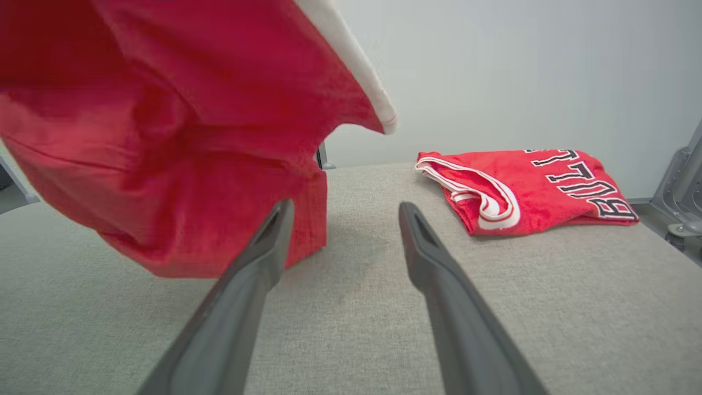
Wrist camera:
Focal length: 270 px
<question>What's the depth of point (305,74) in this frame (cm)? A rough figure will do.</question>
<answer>Estimated at 15 cm.</answer>
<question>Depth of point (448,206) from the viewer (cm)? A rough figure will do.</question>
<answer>Estimated at 33 cm.</answer>
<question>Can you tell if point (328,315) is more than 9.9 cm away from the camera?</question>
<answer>Yes.</answer>
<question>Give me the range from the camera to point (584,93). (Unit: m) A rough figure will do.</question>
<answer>Looks like 0.62 m.</answer>
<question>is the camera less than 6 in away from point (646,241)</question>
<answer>No.</answer>
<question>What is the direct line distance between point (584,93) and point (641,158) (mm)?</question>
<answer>They're about 278 mm apart.</answer>
